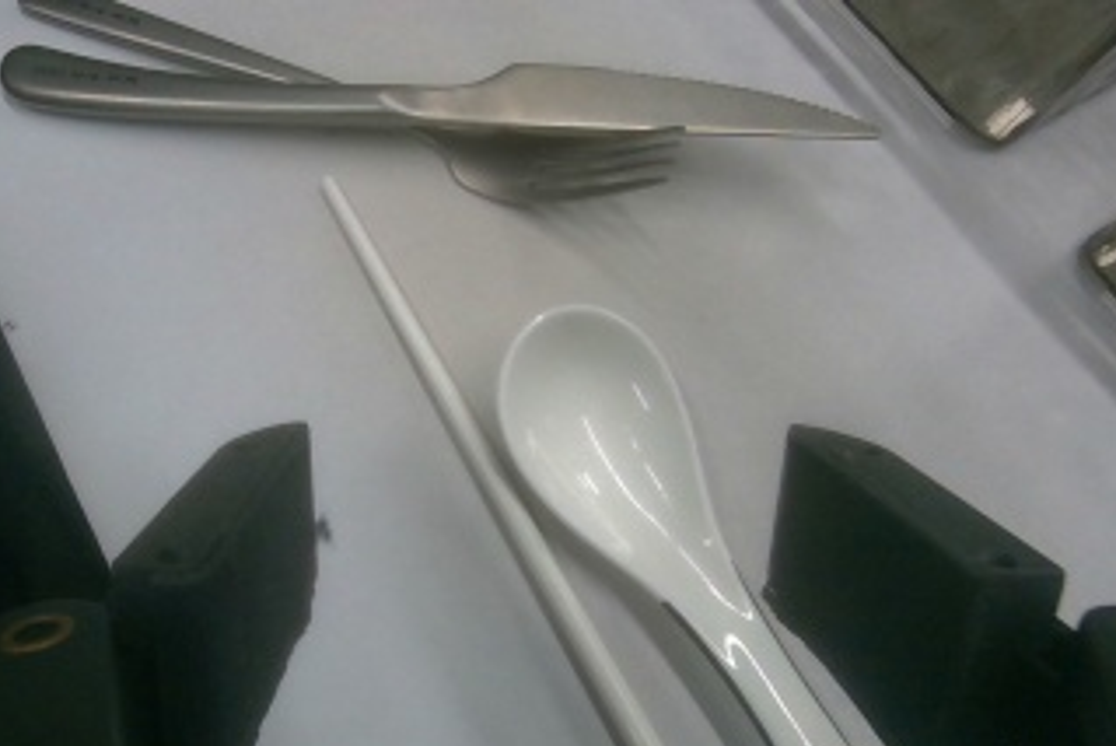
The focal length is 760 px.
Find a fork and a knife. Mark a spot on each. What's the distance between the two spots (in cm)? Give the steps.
Fork: at (519, 169), depth ≈ 20.5 cm
Knife: at (554, 99), depth ≈ 19.8 cm
Difference across the image ≈ 1.8 cm
Depth difference = 20.5 - 19.8 = 0.7 cm
Straight-line distance = √(difference across the image² + depth difference²) = √(1.8² + 0.7²) = 1.9 cm
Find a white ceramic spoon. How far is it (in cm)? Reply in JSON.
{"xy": [596, 429], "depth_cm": 17.2}
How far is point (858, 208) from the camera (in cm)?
21.4
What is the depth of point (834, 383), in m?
0.20
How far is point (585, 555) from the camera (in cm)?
17.5
